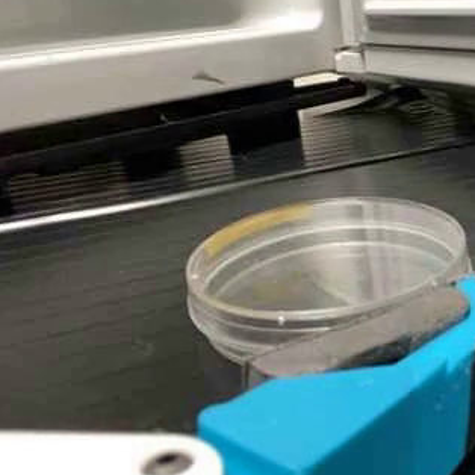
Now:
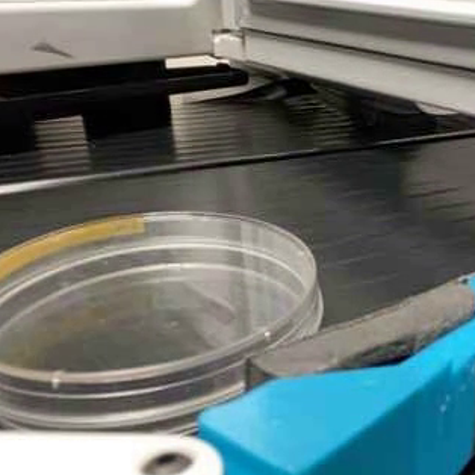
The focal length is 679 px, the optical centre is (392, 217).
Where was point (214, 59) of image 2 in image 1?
[336, 75]
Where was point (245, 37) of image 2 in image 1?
[365, 51]
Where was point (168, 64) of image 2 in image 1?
[296, 83]
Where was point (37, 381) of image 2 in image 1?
[259, 321]
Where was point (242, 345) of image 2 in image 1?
[413, 291]
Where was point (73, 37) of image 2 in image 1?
[219, 64]
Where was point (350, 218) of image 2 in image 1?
out of view
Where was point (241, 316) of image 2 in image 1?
[399, 279]
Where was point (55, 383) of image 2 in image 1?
[273, 321]
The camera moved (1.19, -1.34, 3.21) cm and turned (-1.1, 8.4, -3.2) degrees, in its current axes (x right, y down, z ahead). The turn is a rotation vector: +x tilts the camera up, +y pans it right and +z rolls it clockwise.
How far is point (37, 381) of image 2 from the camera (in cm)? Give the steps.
Same point in image 1: (259, 321)
Lens distortion: small
Without the rotation = (259, 321) rotated by (1.1, -8.4, 3.2) degrees = (147, 301)
Shift in x = 147 - 37 = 110 px
Pixels from centre = 147 - 392 = -245 px
Depth = (focal length * move right - pixels from centre * move ahead) / shift = (679 * 1.19 - (-245) * 3.21) / 110 = (808.01 - (-786.45)) / 110 = 1594.46 / 110 = 14.5 cm
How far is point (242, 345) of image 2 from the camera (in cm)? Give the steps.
Same point in image 1: (413, 291)
Lens distortion: small
Without the rotation = (413, 291) rotated by (1.1, -8.4, 3.2) degrees = (309, 277)
Shift in y = 277 - 345 = -68 px
Pixels from centre = 277 - 217 = 60 px
Depth = (focal length * move down - pixels from centre * move ahead) / shift = (679 * (-1.34) - 60 * 3.21) / (-68) = (-909.86 - 192.6) / (-68) = -1102.46 / (-68) = 16.2 cm
